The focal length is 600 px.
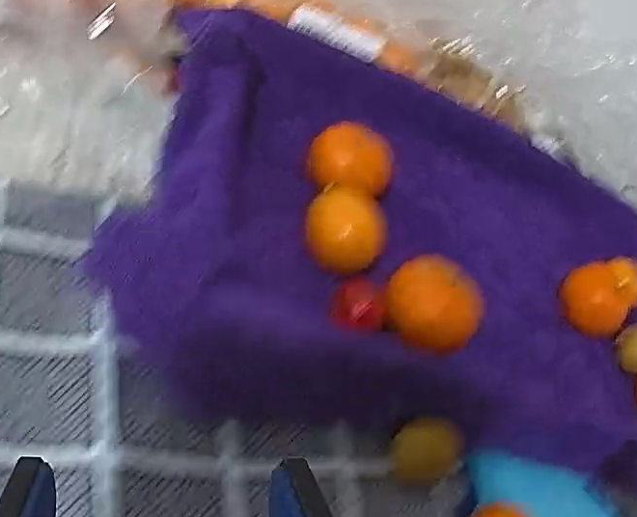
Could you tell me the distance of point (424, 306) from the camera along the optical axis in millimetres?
230

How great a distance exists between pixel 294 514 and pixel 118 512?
0.083 metres

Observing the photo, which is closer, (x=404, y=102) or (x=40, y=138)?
(x=40, y=138)

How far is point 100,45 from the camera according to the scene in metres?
0.244

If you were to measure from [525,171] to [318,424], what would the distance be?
0.834 feet

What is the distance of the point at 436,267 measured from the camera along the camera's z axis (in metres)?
0.243

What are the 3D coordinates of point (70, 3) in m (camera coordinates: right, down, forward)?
(-0.106, -0.121, 0.239)

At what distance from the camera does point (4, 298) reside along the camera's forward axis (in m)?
0.176

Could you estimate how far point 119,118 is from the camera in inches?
9.79

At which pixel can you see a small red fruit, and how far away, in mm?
(358, 305), 224 mm

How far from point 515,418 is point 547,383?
7.3cm

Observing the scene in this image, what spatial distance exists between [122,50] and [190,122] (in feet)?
0.194

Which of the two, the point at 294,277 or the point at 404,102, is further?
the point at 404,102

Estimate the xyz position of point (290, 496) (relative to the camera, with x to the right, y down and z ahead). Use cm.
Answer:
(-0.4, 4.3, 10.1)

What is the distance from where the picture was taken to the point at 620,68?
435 millimetres

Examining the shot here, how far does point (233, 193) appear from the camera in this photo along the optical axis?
0.723 feet

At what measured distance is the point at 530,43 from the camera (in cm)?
42.5

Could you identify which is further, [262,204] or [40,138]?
[262,204]

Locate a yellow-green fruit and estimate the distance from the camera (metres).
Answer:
[636,348], 0.318 metres
